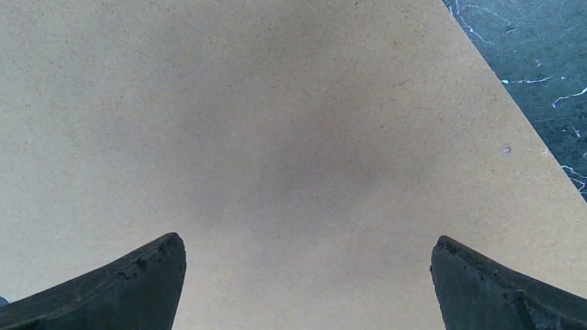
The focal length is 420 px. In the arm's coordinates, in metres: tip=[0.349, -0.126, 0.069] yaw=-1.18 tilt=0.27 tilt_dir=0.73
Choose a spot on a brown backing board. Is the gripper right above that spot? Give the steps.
Brown backing board: at (256, 105)
Going straight down, the gripper lands at: (317, 170)
Offset right in the image ≈ -0.026 m
Offset up in the image ≈ 0.030 m
Image right, in the arm's axes = (cos(yaw), sin(yaw)) = (cos(-1.18), sin(-1.18)) = (0.381, -0.925)
Image up, in the arm's axes = (-sin(yaw), cos(yaw)) = (0.925, 0.381)
Move = offset right × image right + offset up × image up = -0.026 × (0.381, -0.925) + 0.030 × (0.925, 0.381) = (0.018, 0.035) m
Goal = tip + move = (0.349, -0.126) + (0.018, 0.035) = (0.367, -0.091) m
Length of the move = √(0.018² + 0.035²) = 0.039 m
Lined up (within 0.02 m)? 0.039 ≥ 0.02, so no
